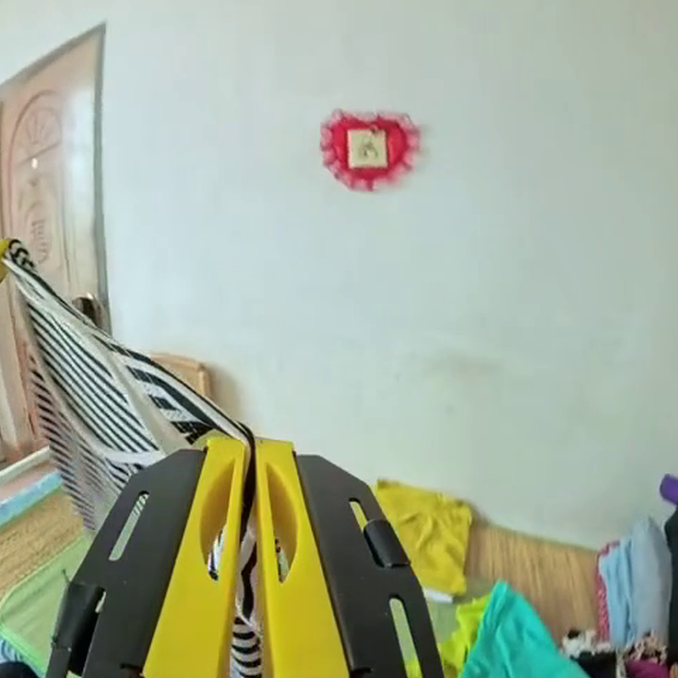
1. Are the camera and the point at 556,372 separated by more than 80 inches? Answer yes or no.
No
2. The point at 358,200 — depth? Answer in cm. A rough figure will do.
158 centimetres
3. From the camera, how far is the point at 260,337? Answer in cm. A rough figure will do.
177 centimetres
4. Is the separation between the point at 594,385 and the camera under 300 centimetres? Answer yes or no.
Yes
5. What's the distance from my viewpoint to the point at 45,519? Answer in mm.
999 millimetres
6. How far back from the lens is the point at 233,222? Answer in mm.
1745 millimetres
